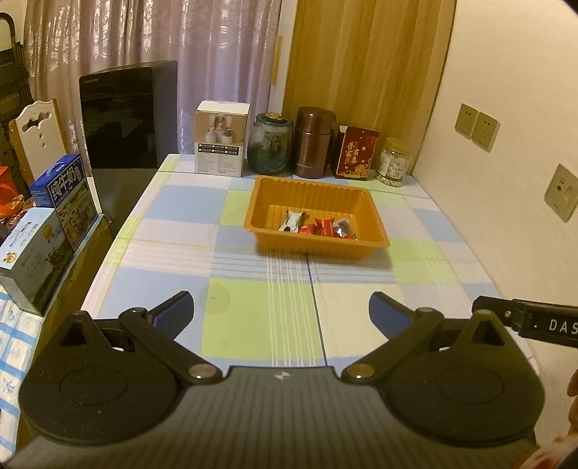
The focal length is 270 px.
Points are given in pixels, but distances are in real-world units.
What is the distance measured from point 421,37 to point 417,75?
0.14 metres

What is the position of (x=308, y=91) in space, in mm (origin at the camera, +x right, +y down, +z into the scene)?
(76, -405, 721)

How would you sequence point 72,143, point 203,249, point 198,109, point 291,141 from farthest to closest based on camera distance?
point 72,143, point 291,141, point 198,109, point 203,249

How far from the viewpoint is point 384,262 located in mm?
536

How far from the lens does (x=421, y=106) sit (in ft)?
2.48

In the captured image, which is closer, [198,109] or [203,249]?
[203,249]

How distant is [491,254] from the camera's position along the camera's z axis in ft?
1.74

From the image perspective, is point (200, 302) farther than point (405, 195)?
No

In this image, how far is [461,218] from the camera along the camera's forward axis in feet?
2.15

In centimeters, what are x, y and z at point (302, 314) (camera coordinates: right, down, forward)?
(3.2, 13.8, 41.8)

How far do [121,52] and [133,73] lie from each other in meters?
0.86

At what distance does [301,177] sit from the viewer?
2.571 feet

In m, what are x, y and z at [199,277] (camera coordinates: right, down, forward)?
(-0.142, 0.085, 0.444)

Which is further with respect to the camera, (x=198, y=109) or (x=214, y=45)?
(x=214, y=45)

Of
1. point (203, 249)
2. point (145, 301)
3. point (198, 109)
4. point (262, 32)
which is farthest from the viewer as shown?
point (262, 32)

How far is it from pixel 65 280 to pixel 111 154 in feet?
1.61

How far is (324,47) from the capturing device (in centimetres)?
63.5

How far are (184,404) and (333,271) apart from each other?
0.47 meters

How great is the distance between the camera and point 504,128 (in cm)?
46.9

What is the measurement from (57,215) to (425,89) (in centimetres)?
126.5

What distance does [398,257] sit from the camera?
555mm

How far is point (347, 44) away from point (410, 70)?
0.22 m

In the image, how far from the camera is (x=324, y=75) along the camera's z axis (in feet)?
2.27
